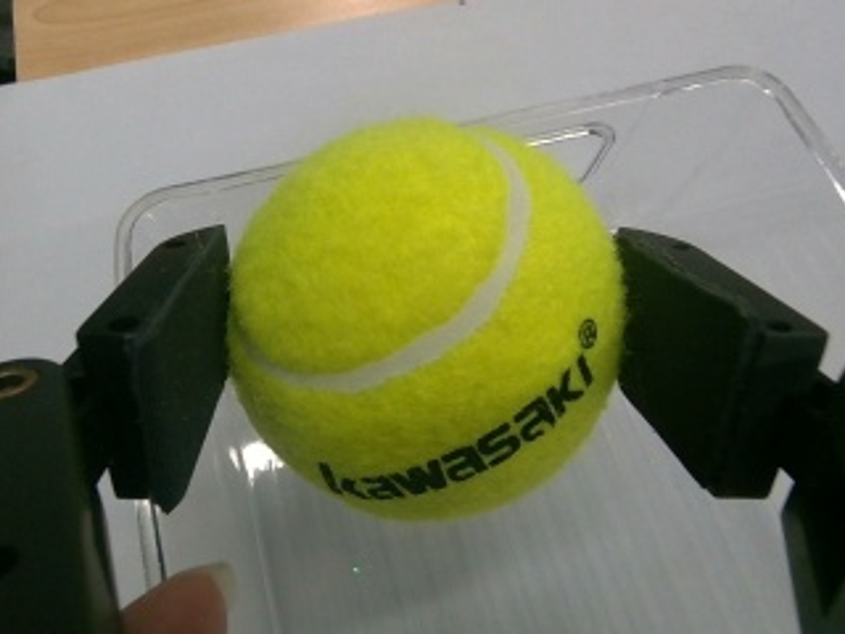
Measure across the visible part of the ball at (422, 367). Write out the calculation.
Actual span ~ 5.3 cm
Opposite edges: (410, 519), (443, 122)
Span in pixels = sqrt((443 - 410)**2 + (519 - 122)**2) = 398 px
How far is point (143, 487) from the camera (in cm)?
7.5
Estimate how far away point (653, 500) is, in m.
0.165
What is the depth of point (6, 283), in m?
0.202
